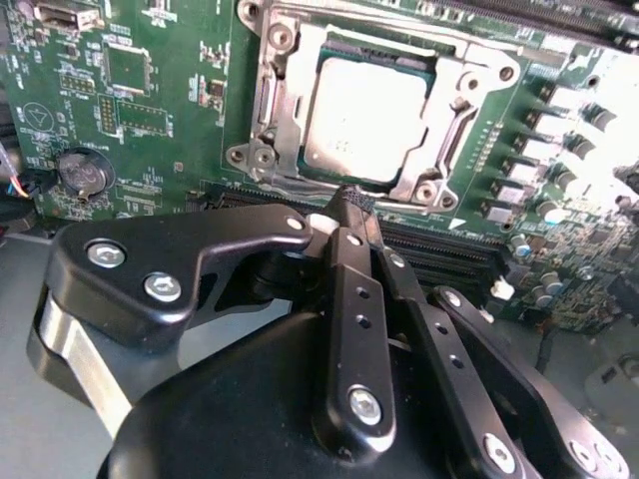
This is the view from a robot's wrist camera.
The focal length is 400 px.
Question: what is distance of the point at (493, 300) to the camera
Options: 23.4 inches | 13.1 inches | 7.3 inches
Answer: 7.3 inches

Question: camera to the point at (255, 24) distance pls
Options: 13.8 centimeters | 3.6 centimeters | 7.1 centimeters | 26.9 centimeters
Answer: 13.8 centimeters

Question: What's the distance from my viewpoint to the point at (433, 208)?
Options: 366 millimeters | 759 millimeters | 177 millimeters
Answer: 177 millimeters

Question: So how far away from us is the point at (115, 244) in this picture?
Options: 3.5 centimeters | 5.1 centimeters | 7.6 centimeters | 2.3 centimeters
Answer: 7.6 centimeters

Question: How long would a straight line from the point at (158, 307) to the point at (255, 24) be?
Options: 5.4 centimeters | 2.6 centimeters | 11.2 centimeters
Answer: 11.2 centimeters

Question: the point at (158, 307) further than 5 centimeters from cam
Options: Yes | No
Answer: Yes

